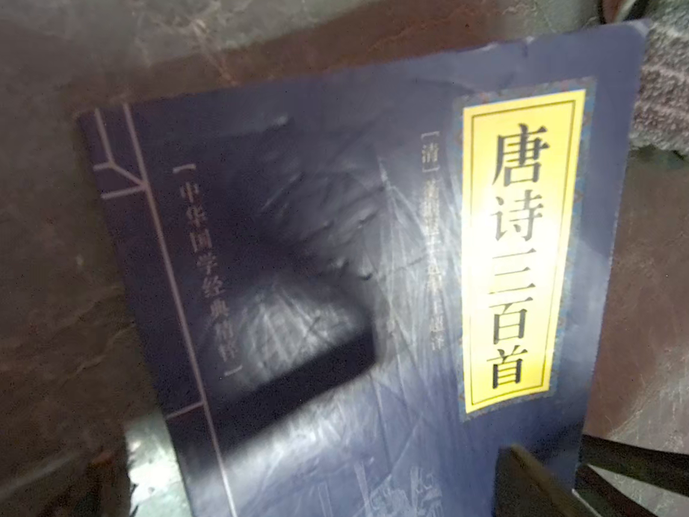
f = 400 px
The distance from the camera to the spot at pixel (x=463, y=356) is 0.128 m.
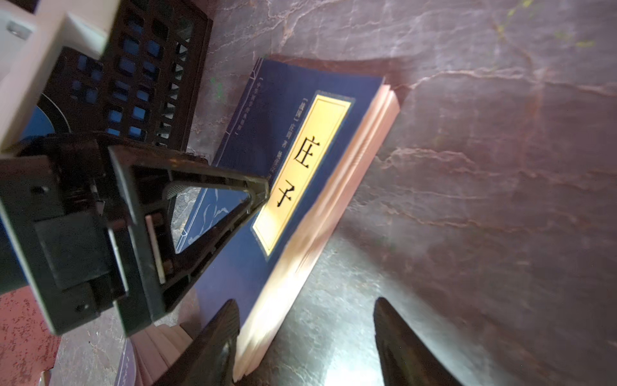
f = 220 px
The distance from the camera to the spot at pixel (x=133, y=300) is 0.099 m.
